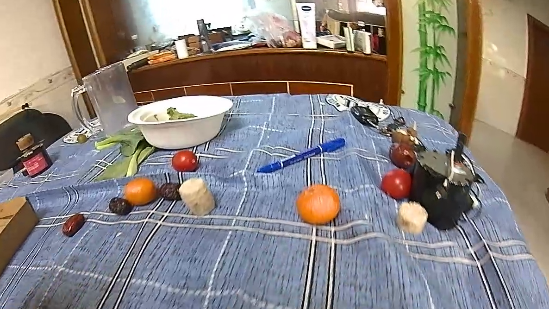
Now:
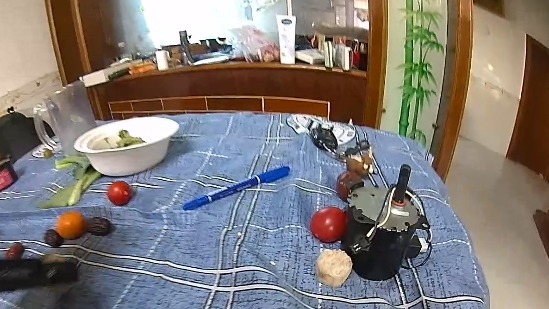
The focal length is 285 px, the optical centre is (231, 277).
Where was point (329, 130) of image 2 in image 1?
[367, 108]
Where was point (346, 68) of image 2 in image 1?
[367, 52]
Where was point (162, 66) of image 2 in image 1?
[182, 55]
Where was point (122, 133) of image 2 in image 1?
[171, 110]
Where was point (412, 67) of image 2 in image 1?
[426, 50]
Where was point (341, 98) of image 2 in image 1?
[363, 81]
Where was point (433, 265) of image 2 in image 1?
[485, 217]
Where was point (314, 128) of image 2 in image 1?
[352, 107]
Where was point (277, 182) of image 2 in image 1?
[337, 152]
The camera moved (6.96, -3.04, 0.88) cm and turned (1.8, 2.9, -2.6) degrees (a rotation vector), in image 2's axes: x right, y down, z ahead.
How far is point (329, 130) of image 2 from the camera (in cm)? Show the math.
Same point in image 1: (367, 108)
Lens distortion: too large to triangulate
Depth ≈ 41.1 cm
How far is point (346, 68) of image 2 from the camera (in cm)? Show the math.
Same point in image 1: (367, 52)
Lens distortion: too large to triangulate
Depth ≈ 57.2 cm
